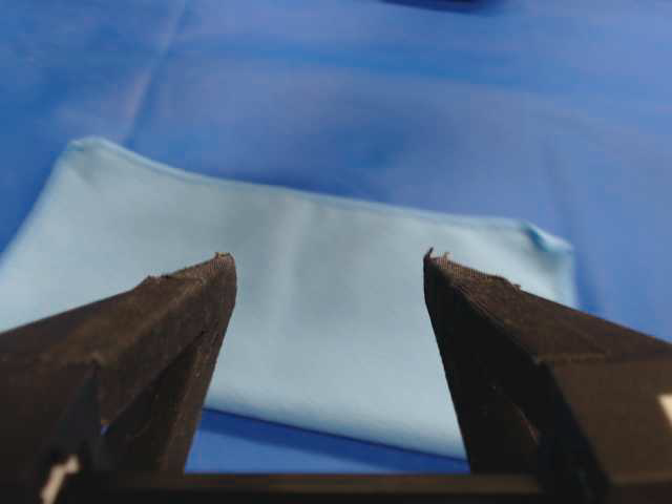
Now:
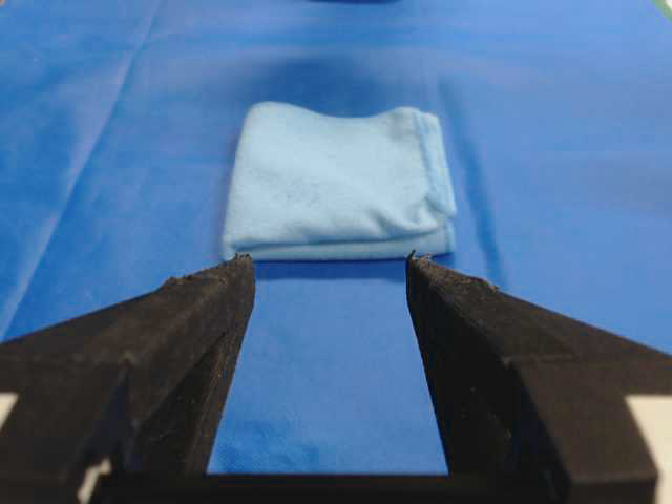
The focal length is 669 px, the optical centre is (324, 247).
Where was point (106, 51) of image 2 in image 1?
[121, 59]
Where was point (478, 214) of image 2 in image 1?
hidden
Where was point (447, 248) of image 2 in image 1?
hidden
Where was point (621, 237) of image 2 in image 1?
out of view
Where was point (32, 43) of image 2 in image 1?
[30, 36]
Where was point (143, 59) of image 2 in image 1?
[165, 76]
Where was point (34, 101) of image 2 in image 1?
[21, 130]
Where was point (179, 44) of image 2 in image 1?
[212, 56]
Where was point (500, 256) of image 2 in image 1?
hidden
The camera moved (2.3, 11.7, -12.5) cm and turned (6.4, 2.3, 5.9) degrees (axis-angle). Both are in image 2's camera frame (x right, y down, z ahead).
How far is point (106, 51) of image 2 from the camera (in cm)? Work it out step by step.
In image 1: (121, 59)
Lens distortion: small
Without the rotation = (121, 59) rotated by (-6.4, -2.3, -5.9) degrees = (82, 158)
Parallax in y = 158 − 51 = 107 px
Pixels from centre = 158 − 247 = -89 px
Depth = (focal length × move down − pixels from centre × move ahead) / parallax = (669 × 11.7 − (-89) × (-12.5)) / 107 = (7827.3 − 1112.5) / 107 = 6714.8 / 107 = 62.8 cm
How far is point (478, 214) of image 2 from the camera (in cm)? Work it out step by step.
In image 1: hidden, so can't triangulate
Depth by eye ≈ 44.3 cm
